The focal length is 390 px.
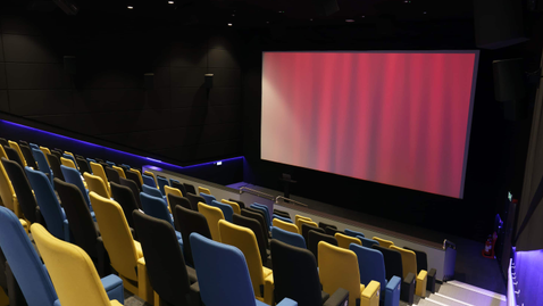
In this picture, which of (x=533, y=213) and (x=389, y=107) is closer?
(x=533, y=213)

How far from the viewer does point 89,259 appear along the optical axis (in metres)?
1.12

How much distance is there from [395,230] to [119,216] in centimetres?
764

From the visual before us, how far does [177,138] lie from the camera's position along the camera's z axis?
11.1 metres

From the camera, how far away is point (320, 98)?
10.3 m

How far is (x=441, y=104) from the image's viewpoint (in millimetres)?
8308

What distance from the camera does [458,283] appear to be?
5726 millimetres

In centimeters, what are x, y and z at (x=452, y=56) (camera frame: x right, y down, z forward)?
(373, -198, 809)

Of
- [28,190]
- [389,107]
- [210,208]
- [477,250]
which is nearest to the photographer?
[28,190]

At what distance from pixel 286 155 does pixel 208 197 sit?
598cm

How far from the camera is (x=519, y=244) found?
15.5ft

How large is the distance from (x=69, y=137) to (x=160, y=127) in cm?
230

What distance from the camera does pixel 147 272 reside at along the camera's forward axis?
2302 millimetres

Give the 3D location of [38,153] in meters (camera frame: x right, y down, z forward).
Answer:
(-3.07, 0.01, 5.18)

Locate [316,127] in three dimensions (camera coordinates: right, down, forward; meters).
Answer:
(1.22, -0.67, 10.57)

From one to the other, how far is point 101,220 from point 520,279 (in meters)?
3.82

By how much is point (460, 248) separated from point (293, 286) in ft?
21.9

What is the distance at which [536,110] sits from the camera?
468 centimetres

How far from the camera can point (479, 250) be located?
25.3 feet

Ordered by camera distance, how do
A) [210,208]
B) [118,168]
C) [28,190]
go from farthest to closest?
[118,168] > [210,208] > [28,190]

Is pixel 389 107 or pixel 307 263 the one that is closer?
pixel 307 263

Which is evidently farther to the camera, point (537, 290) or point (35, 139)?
point (35, 139)

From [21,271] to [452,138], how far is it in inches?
328
